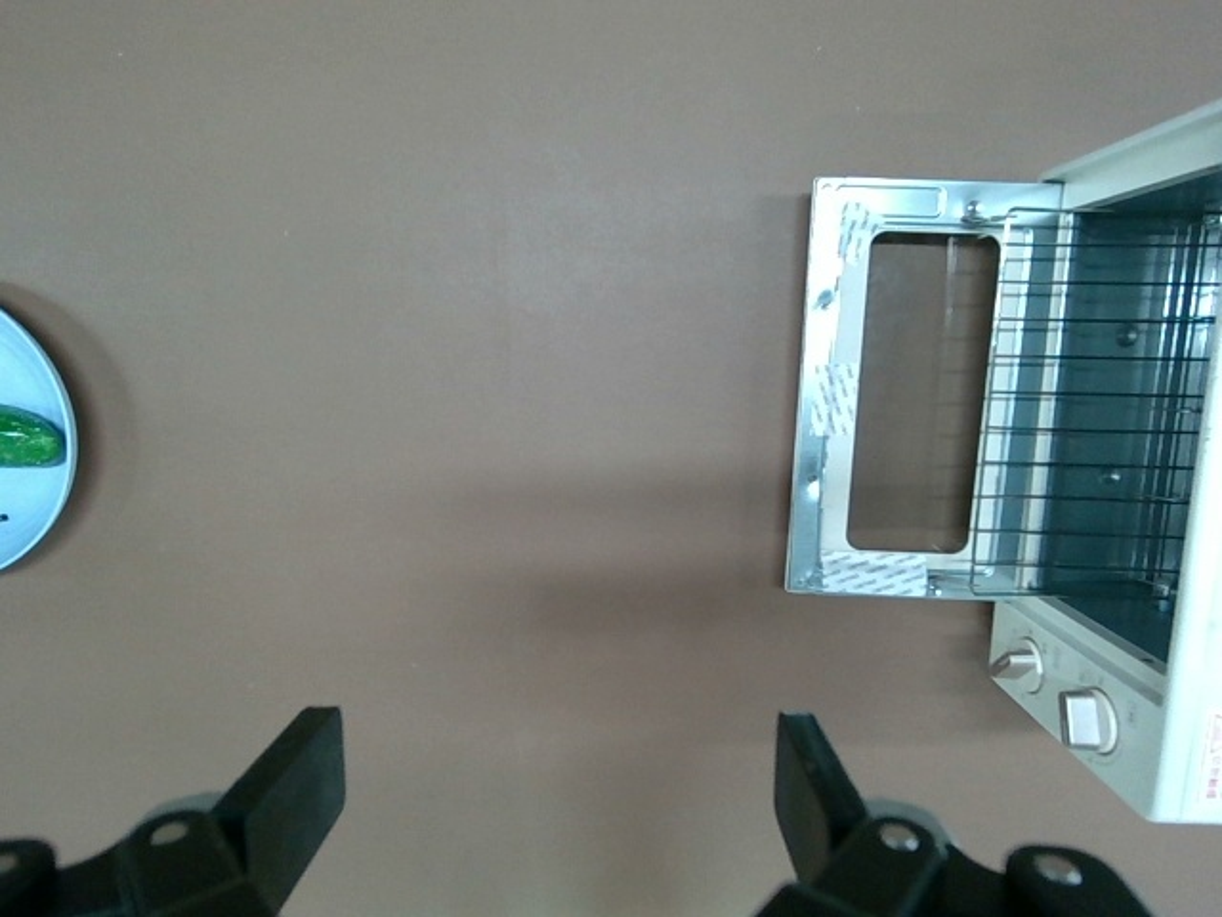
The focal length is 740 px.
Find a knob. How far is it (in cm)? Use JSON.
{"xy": [1089, 715], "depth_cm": 41.5}
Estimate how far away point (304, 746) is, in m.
0.121
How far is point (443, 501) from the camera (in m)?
0.560
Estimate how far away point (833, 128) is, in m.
0.521
